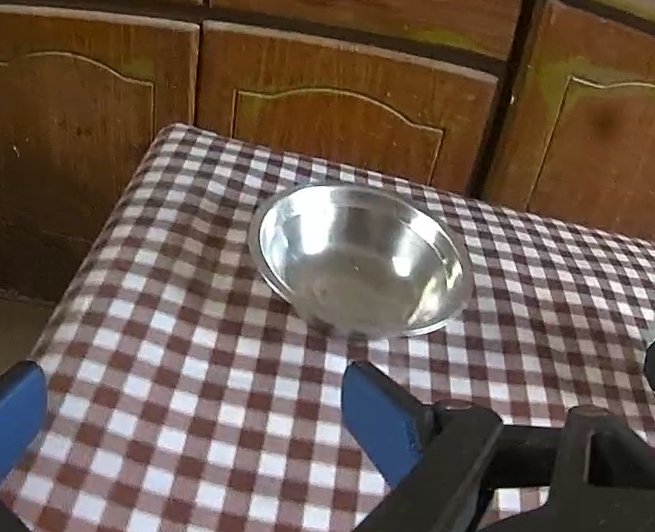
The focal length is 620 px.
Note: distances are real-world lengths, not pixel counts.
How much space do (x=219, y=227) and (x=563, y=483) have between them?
17.97 inches

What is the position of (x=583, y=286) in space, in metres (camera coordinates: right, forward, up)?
(0.246, 0.550, -0.021)

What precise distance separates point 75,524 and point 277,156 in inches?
17.28

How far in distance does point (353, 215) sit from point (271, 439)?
212mm

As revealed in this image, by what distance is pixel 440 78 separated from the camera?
0.709 metres

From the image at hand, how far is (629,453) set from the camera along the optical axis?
0.287 feet

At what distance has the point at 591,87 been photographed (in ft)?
2.227

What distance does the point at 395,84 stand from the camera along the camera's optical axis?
72.0 cm

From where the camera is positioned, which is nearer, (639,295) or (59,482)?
(59,482)

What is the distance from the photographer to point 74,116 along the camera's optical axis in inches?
30.50

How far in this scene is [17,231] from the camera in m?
0.909

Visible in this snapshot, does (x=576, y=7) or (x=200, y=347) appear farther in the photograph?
(x=576, y=7)

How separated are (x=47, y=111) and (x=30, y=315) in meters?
0.384

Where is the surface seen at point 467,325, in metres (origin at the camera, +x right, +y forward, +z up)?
(0.114, 0.484, -0.048)

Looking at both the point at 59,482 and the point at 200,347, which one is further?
the point at 200,347

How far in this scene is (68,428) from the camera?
327 mm

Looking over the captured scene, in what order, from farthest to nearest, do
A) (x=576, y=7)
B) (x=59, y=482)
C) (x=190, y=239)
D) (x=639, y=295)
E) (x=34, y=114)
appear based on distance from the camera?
1. (x=34, y=114)
2. (x=576, y=7)
3. (x=639, y=295)
4. (x=190, y=239)
5. (x=59, y=482)

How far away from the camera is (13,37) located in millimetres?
704

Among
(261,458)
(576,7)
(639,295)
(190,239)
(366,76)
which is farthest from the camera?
(366,76)

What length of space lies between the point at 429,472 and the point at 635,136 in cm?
75.5

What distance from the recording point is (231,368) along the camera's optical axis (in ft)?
1.325

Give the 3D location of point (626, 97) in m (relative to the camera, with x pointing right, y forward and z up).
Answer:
(0.380, 0.679, 0.195)

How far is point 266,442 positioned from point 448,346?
0.548 feet
